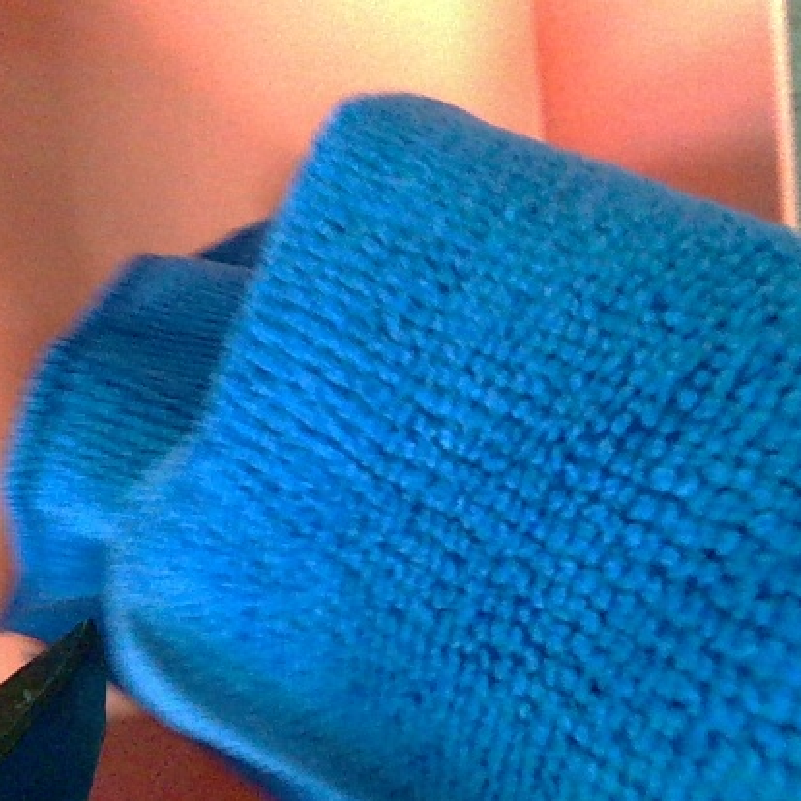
Is the gap between the fingertips and the blue towel at (542, 556) smaller than 7 centimeters?
=> Yes
On the wrist camera, does the arm need to shift up or down to be pointed dead at the salmon-pink bin at (20, 223)? Reply in plain English.
=> Per the wrist feed, pointing the jaws at the salmon-pink bin at (20, 223) needs a move up.
Which side would I find the salmon-pink bin at (20, 223) on relative to my fingers, left or right? Reply in plain English.
=> Relative to the end effector, the salmon-pink bin at (20, 223) falls on the left.
What's the approach distance from the fingertips to the salmon-pink bin at (20, 223) in centimeters? Reply in plain English.
=> The forward offset of the salmon-pink bin at (20, 223) from the gripper's fingertips along the gripper's axis is 17.0 centimeters.
